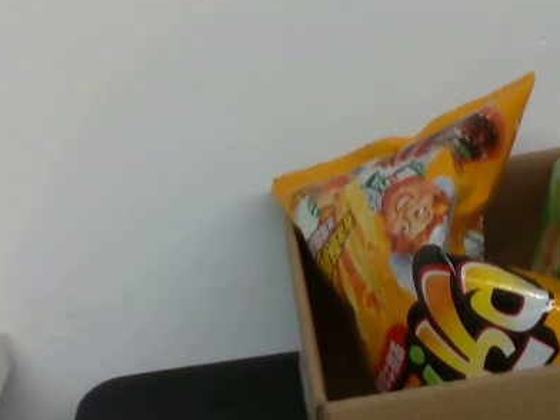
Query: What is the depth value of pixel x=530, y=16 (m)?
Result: 0.555 m.
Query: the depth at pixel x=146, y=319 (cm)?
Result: 65.1 cm.
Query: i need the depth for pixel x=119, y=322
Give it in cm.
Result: 65.0 cm.
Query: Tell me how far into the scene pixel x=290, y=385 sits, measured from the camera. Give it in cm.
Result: 64.8 cm.
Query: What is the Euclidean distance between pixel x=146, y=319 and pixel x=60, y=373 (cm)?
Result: 8.4 cm.
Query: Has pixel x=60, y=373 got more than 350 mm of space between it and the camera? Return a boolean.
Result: True
